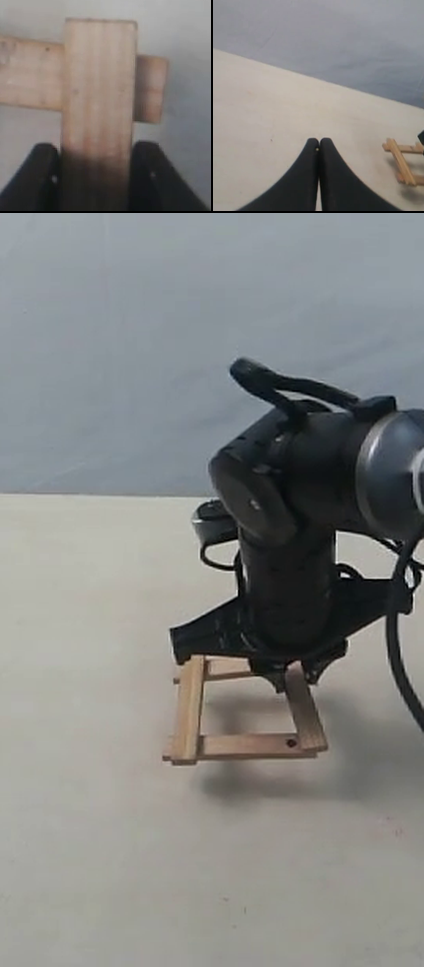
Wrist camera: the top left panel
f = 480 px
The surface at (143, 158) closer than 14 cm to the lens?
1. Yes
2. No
1
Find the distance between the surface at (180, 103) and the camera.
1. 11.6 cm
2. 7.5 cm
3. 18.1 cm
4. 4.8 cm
3
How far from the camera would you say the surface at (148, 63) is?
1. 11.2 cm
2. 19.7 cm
1
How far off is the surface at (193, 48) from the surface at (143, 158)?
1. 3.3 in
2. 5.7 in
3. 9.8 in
1
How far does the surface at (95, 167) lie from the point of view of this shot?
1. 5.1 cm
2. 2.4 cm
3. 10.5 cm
3
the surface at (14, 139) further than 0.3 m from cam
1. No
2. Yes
1
